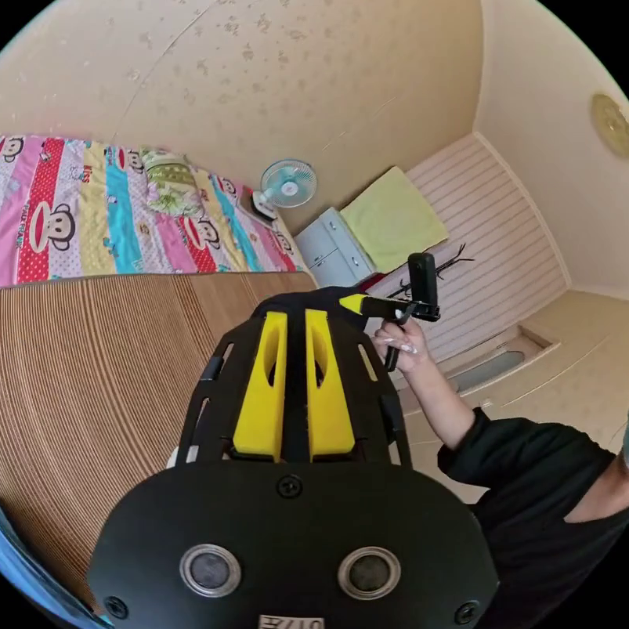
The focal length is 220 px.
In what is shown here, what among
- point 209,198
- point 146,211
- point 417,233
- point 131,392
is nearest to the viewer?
point 131,392

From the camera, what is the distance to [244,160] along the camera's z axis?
55.13 inches

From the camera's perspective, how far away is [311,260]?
9.286ft

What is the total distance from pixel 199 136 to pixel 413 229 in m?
2.422

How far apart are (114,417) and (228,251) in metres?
0.952

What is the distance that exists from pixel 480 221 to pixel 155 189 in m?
3.469

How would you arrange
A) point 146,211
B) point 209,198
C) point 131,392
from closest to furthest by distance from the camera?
point 131,392
point 146,211
point 209,198

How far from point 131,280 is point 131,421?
475mm

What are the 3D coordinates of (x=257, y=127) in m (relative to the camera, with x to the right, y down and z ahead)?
(-0.380, -1.316, 1.181)

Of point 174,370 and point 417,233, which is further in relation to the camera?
point 417,233

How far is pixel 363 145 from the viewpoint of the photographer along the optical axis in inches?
73.83

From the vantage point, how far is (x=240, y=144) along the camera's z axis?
124.7 centimetres

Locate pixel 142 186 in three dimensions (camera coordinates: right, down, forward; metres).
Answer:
(-0.868, -0.660, 0.791)

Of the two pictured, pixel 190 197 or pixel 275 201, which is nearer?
pixel 190 197

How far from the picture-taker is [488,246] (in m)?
2.332

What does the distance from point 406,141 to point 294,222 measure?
5.756 ft

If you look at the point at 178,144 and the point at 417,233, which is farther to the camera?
the point at 417,233

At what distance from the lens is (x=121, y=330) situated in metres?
0.512

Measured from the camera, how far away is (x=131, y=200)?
0.712 metres

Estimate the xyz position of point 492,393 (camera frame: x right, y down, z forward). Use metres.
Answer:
(1.678, 0.732, 1.607)

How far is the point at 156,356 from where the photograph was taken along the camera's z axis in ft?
1.870

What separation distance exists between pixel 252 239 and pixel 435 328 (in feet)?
8.242

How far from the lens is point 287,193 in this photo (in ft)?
4.959
